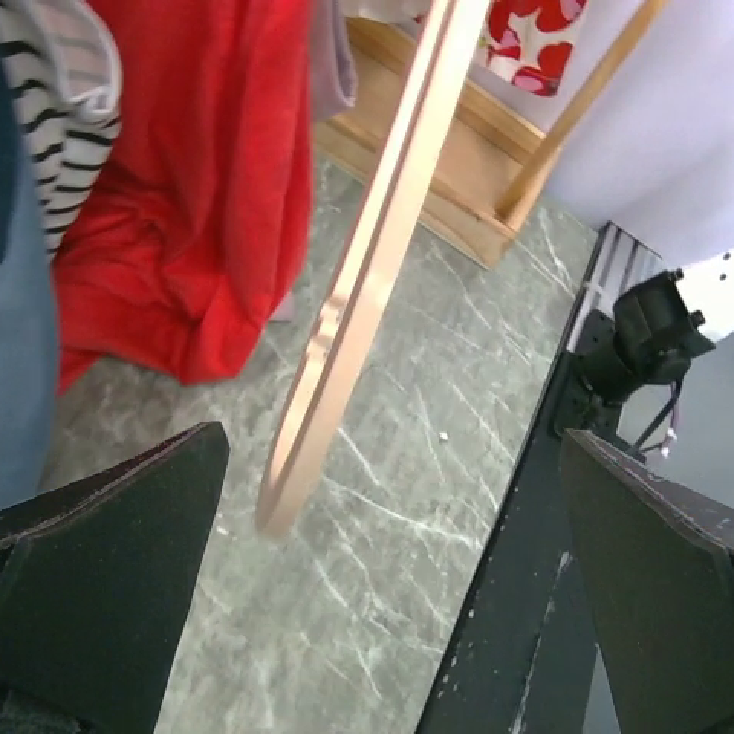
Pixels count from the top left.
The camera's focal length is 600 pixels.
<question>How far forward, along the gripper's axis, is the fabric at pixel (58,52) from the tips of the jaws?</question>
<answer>~15.4 centimeters</answer>
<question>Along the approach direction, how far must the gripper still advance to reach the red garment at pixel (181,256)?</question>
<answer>~23.3 centimeters</answer>
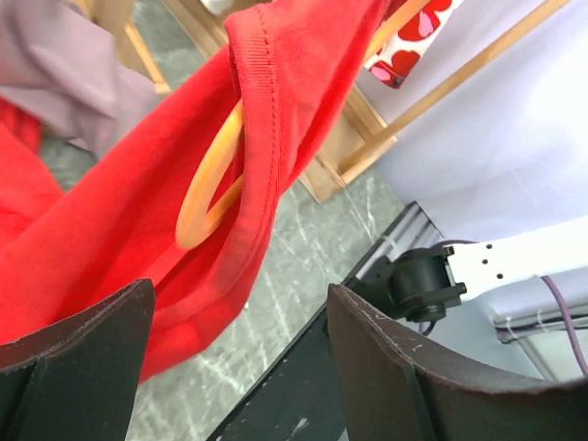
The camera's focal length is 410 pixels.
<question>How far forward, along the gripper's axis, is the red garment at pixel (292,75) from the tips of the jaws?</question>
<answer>~1.6 centimeters</answer>
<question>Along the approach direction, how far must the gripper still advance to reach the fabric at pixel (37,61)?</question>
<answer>~23.3 centimeters</answer>
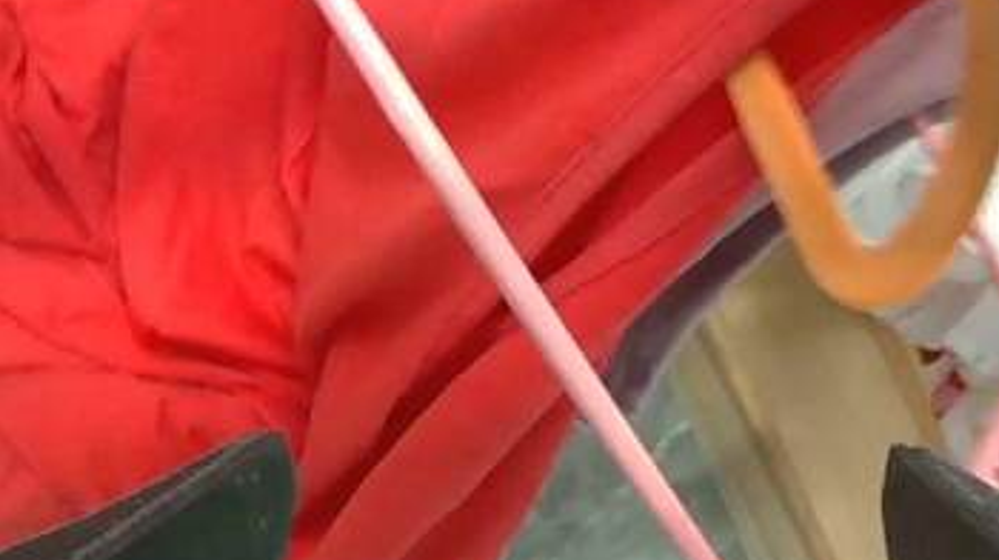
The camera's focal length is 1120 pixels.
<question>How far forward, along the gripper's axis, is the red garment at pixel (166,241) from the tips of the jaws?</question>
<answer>~27.1 centimeters</answer>
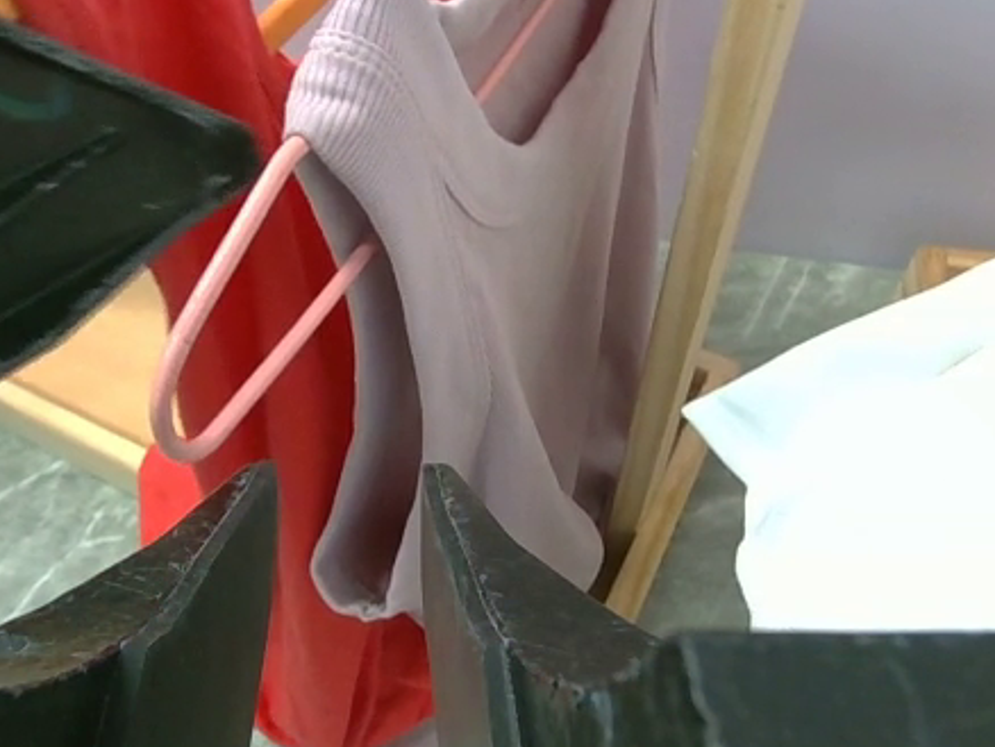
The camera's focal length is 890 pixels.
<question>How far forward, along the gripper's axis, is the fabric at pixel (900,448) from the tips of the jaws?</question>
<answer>~2.4 centimeters</answer>
